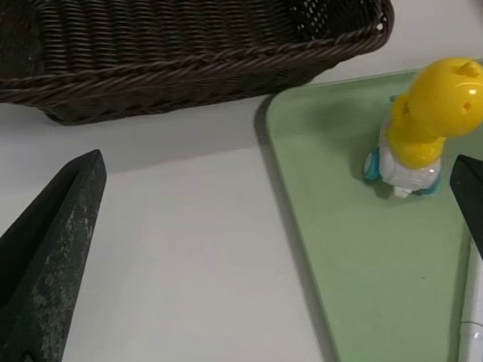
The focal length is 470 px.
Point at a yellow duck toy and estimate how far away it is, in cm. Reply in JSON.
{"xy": [442, 110], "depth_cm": 30.4}
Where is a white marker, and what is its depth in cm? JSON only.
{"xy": [477, 298], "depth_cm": 34.1}
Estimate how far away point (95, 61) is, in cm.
40.3
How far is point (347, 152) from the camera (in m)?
0.401
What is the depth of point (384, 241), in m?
0.370
